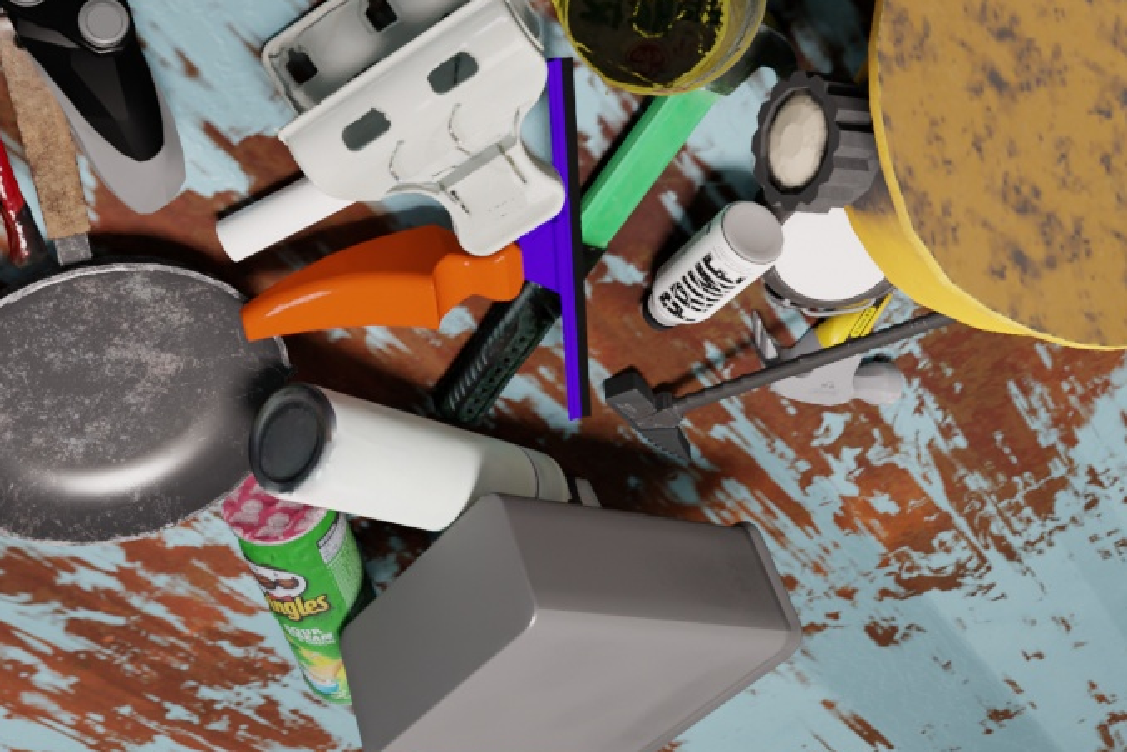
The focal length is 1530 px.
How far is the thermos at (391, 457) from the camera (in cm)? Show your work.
Edge pixels: (257, 417), (570, 501)
Actual span across the line of sight ≈ 19.5 cm
Span in pixels = √((570 - 257)² + (501 - 417)²) = 324 px
Depth = focal length × actual span / span in pixels = 1530 × 19.5 / 324 = 92.1 cm
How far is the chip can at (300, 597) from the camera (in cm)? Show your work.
Edge pixels: (242, 483), (350, 701)
Actual span across the line of sight ≈ 16.0 cm
Span in pixels = √((350 - 242)² + (701 - 483)²) = 243 px
Depth = focal length × actual span / span in pixels = 1530 × 16.0 / 243 = 100.7 cm
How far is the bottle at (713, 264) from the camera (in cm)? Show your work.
Edge pixels: (653, 323), (774, 214)
Actual span across the line of sight ≈ 9.3 cm
Span in pixels = √((774 - 653)² + (323 - 214)²) = 163 px
Depth = focal length × actual span / span in pixels = 1530 × 9.3 / 163 = 87.3 cm
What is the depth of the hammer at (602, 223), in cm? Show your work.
Edge pixels: (772, 26), (432, 411)
Actual span across the line of sight ≈ 28.9 cm
Span in pixels = √((772 - 432)² + (411 - 26)²) = 514 px
Depth = focal length × actual span / span in pixels = 1530 × 28.9 / 514 = 86.0 cm
